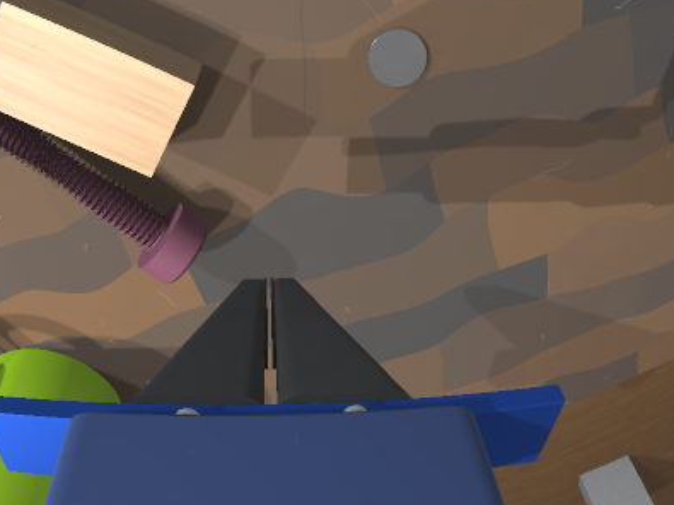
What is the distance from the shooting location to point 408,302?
26.7 centimetres

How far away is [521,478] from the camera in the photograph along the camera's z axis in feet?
5.418

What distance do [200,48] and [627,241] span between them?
0.224m

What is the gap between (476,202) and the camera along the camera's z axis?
24.2 centimetres

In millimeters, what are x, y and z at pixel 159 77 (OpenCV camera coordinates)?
(-55, -55, 166)

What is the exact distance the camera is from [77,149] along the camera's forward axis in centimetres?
20.4

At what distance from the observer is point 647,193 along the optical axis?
0.253 meters

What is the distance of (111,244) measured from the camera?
0.229 metres

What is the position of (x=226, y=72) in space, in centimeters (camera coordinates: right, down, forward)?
(-4.0, -6.6, 19.7)

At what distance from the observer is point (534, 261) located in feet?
0.869

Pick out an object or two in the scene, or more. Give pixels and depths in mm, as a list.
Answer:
- block [84,79]: 162 mm
- coin [396,57]: 200 mm
- bolt [113,203]: 196 mm

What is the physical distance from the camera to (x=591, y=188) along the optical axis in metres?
0.246
